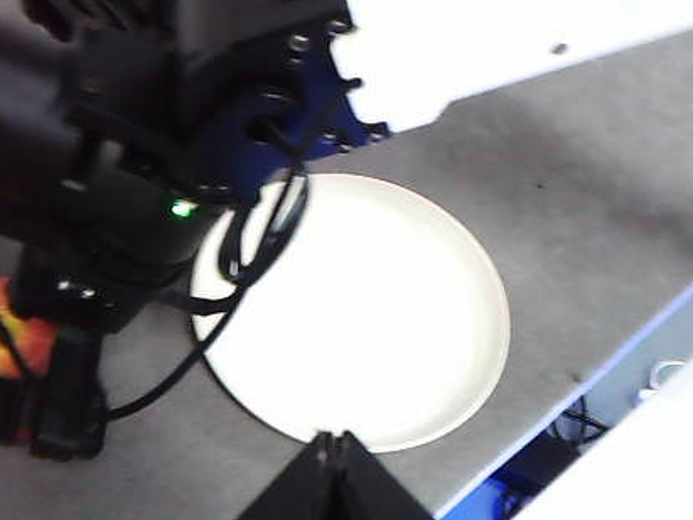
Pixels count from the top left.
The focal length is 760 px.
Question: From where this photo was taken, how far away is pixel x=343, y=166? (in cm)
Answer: About 56.5 cm.

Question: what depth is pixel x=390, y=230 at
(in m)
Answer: About 0.528 m.

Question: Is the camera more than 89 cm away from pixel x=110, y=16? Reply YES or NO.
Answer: NO.

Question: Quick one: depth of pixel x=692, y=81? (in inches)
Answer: About 27.2 in.

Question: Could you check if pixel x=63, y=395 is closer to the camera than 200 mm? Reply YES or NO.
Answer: NO.

